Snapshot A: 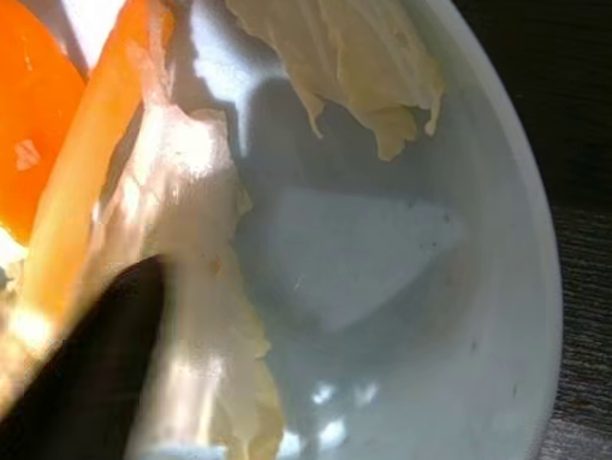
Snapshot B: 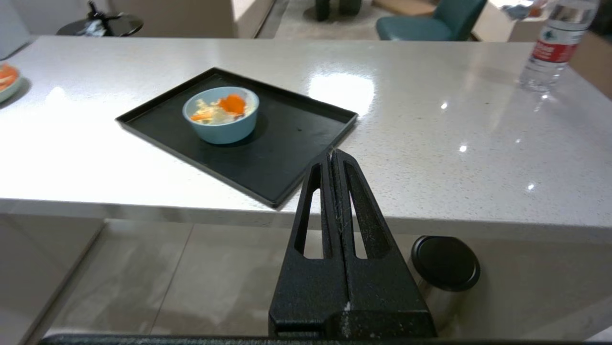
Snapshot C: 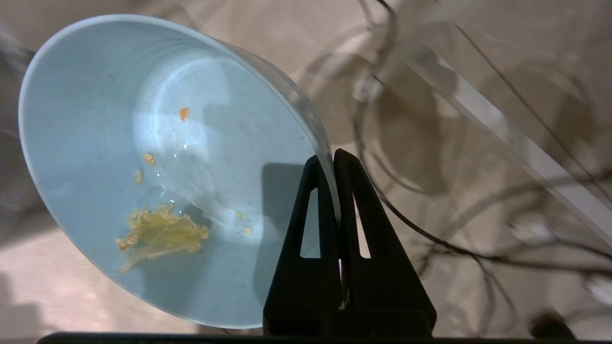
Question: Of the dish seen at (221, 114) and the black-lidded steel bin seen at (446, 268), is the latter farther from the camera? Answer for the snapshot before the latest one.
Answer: Yes

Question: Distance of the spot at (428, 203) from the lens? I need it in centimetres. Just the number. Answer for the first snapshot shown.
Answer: 12.1

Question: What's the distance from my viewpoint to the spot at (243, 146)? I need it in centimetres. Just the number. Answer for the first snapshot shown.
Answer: 11.7

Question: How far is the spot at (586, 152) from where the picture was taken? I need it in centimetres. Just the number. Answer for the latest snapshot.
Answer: 47.5

